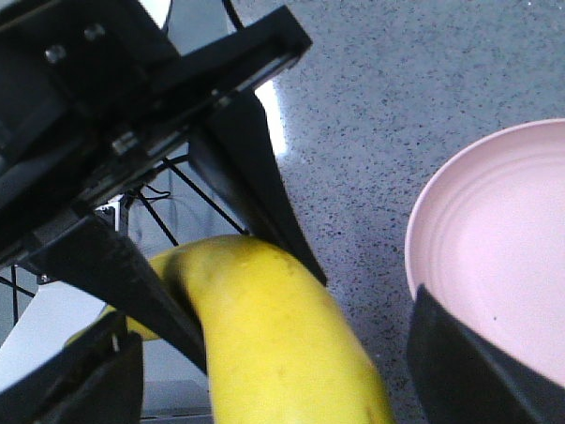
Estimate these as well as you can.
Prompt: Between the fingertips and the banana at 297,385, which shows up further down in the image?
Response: the banana at 297,385

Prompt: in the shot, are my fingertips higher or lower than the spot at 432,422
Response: higher

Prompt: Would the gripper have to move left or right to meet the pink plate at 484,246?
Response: right

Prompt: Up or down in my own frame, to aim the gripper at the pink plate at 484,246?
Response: down

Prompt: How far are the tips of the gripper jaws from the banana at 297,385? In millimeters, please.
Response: 24

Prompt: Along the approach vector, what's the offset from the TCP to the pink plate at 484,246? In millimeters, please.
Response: 180

